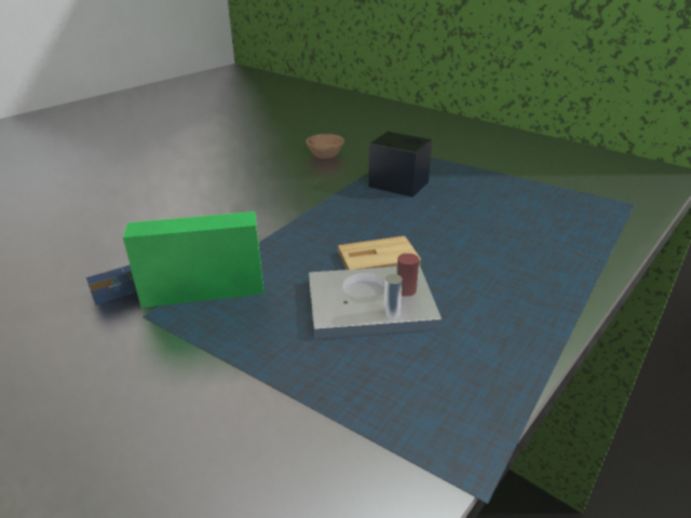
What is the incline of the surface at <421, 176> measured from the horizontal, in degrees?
90
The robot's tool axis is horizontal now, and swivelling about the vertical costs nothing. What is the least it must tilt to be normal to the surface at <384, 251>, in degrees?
90
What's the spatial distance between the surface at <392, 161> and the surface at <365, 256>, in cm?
19
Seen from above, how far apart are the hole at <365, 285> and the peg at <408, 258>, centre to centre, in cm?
4
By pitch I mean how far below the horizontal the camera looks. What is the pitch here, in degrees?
33
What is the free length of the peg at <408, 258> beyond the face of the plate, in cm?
4
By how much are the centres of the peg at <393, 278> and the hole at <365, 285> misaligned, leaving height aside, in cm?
5
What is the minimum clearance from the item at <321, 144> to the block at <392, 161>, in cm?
9
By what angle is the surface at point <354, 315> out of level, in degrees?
0
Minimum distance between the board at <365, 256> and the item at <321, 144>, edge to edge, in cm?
27
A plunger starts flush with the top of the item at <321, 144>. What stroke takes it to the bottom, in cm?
2
